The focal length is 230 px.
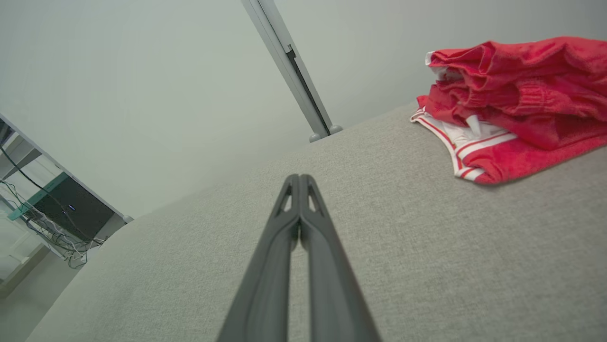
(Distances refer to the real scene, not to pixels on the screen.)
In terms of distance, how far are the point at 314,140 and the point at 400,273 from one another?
0.595m

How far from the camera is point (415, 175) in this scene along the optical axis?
249 millimetres

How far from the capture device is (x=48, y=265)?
1.730 m

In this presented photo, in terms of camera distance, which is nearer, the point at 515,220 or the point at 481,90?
the point at 515,220

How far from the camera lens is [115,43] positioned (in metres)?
0.631

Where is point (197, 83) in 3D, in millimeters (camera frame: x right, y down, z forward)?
(-307, -246, 680)

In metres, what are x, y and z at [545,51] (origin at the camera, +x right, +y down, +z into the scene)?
(0.188, -0.090, 0.170)

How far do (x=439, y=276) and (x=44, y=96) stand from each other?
1.174 metres

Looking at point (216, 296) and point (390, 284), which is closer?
point (390, 284)

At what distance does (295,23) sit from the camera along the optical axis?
0.570 meters

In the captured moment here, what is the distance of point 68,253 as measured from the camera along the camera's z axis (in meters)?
1.587

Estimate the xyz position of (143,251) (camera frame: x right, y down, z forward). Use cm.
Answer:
(-28.6, 14.9, 41.7)

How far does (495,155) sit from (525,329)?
0.137 m

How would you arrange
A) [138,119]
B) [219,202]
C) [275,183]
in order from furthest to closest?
[138,119]
[219,202]
[275,183]

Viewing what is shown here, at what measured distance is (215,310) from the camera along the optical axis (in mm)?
238

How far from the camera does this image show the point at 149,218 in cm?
56.9

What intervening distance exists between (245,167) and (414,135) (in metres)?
0.646

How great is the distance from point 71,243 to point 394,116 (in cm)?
213.9

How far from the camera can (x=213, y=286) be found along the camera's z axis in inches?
10.38

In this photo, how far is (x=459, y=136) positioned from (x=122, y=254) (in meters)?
0.607

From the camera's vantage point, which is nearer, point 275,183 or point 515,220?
point 515,220

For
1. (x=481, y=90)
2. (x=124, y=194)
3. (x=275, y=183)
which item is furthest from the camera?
(x=124, y=194)

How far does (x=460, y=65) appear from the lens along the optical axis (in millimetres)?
220
